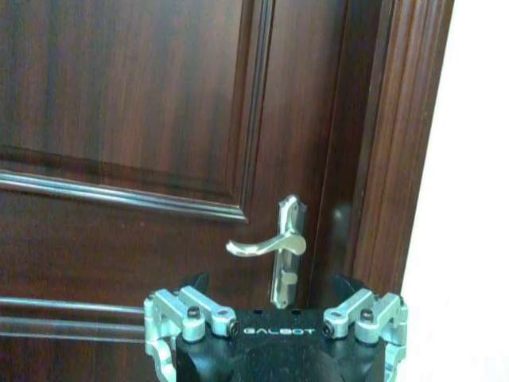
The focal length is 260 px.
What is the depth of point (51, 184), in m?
0.363
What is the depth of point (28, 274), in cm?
37.3
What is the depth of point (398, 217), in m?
0.317
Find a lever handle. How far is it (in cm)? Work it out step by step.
Position in the image: (290, 242)
Edges: (226, 246), (305, 242)
Size in the image = sqrt((305 - 226)^2 + (246 - 242)^2) = 79 px
Actual size: about 11.6 cm
Distance from the camera = focal length * actual size / size in the image = 260 * 11.6 / 79 = 38.2 cm
